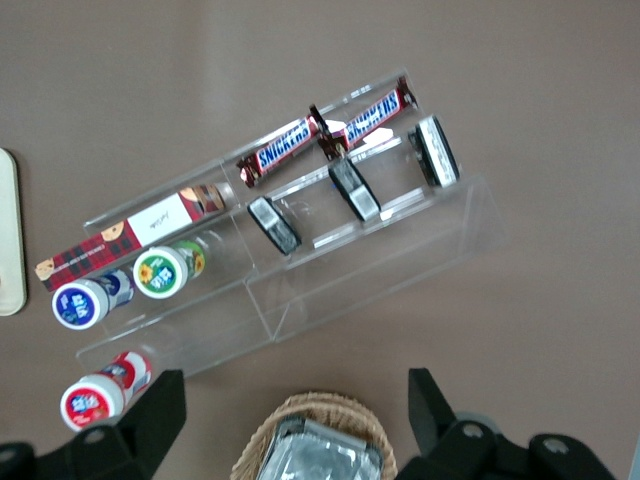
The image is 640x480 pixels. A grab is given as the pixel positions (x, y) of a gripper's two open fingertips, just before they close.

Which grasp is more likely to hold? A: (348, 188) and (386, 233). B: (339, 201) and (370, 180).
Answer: B

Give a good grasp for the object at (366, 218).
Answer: [[337, 205], [374, 180]]

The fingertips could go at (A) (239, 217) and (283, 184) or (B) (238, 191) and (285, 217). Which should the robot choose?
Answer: A

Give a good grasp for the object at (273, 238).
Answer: [[261, 236], [294, 211]]

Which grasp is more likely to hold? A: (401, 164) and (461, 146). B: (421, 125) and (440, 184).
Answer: A

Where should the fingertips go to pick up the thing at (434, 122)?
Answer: [[412, 167], [453, 149]]

